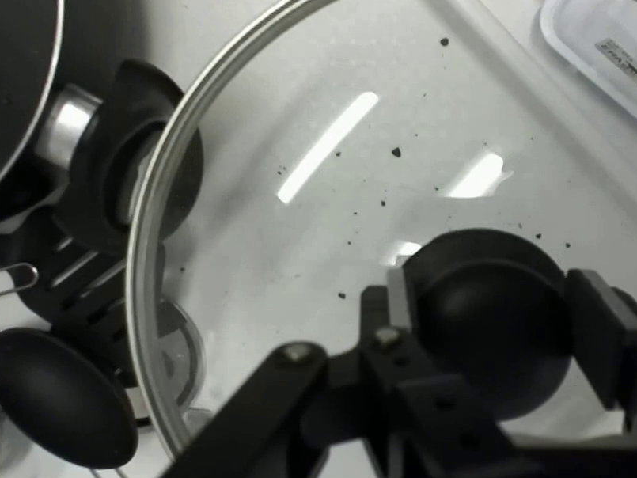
[INFO] pixel (388, 29) camera distance: 34cm.
[INFO] pixel (636, 67) ↔ pixel (519, 20) distance: 8cm.
[INFO] straight-line distance pixel (570, 107) to pixel (544, 429): 21cm.
[INFO] camera depth of pixel (310, 337): 38cm.
[INFO] pixel (570, 107) camera depth: 34cm.
